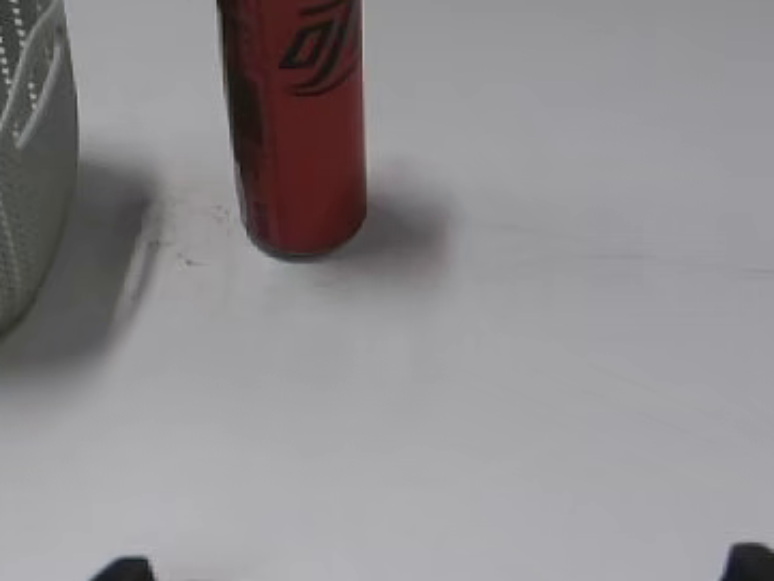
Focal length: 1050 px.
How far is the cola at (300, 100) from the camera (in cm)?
39.5
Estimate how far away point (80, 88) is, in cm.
52.3
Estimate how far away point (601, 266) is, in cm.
45.6
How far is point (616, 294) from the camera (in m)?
0.446
